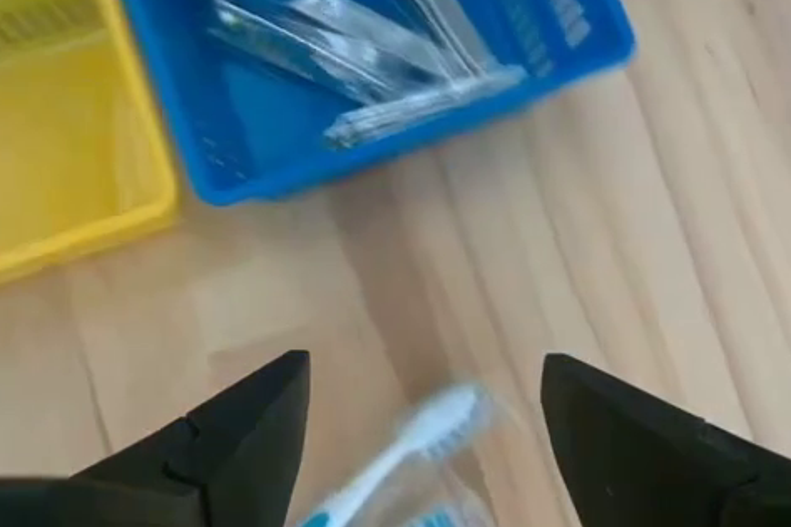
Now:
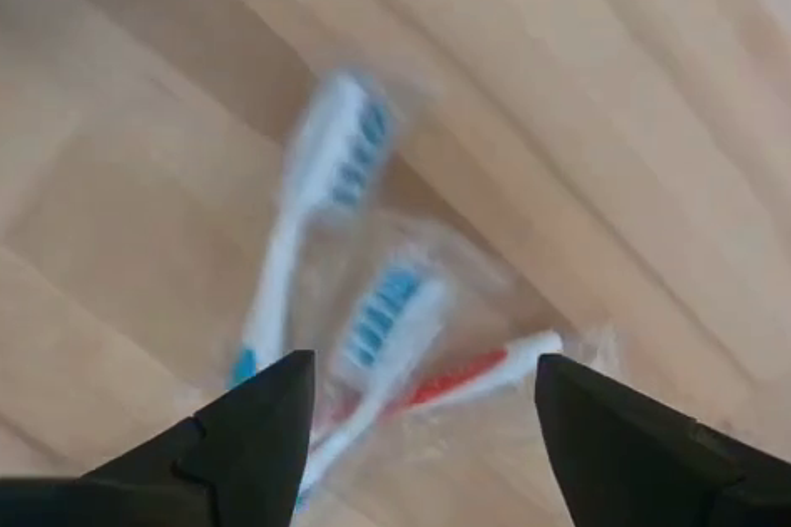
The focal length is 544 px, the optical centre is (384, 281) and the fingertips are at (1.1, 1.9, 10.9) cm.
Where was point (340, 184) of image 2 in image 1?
[435, 447]
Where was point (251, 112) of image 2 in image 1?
[406, 377]
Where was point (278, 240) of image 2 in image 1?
[385, 457]
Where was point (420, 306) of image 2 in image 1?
out of view
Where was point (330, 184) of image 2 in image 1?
[430, 444]
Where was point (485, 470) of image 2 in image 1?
out of view
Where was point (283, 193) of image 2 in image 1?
[402, 434]
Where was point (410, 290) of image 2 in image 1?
out of view
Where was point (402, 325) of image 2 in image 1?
out of view
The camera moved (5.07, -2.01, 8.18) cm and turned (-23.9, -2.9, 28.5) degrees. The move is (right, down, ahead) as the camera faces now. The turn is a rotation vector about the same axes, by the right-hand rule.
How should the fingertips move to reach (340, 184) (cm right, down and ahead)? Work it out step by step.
Match in image 1: (435, 447)
Lens distortion: small
Corrected for the turn = (435, 447) rotated by (23.9, 2.9, -28.5) degrees = (477, 174)
Parallax in x = 477 - 340 = 137 px
Pixels from centre = 477 - 384 = 93 px
Depth = (focal length * move right - pixels from centre * move ahead) / parallax = (544 * 5.07 - 93 * 8.18) / 137 = (2758.08 - 760.74) / 137 = 1997.34 / 137 = 14.6 cm
Right of the camera = (x - centre x) * depth / focal length = (340 - 384) * 14.6 / 544 = -1.2 cm
Down from the camera = (y - centre y) * depth / focal length = (184 - 281) * 14.6 / 544 = -2.6 cm
From the fingertips = (right, down, depth) - fingertips = (-1.2, -2.6, 14.6) - (1.1, 1.9, 10.9) = (-2.3, -4.5, 3.7) cm
Between the fingers? no
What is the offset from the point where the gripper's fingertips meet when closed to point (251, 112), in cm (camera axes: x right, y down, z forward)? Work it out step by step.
Match in image 1: (406, 377)
Lens distortion: small
Corrected for the turn = (406, 377) rotated by (23.9, 2.9, -28.5) degrees = (421, 126)
Parallax in x = 421 - 251 = 170 px
Pixels from centre = 421 - 384 = 37 px
Depth = (focal length * move right - pixels from centre * move ahead) / parallax = (544 * 5.07 - 37 * 8.18) / 170 = (2758.08 - 302.66) / 170 = 2455.42 / 170 = 14.4 cm
Right of the camera = (x - centre x) * depth / focal length = (251 - 384) * 14.4 / 544 = -3.5 cm
Down from the camera = (y - centre y) * depth / focal length = (112 - 281) * 14.4 / 544 = -4.5 cm
From the fingertips = (right, down, depth) - fingertips = (-3.5, -4.5, 14.4) - (1.1, 1.9, 10.9) = (-4.6, -6.4, 3.5) cm
Between the fingers? no
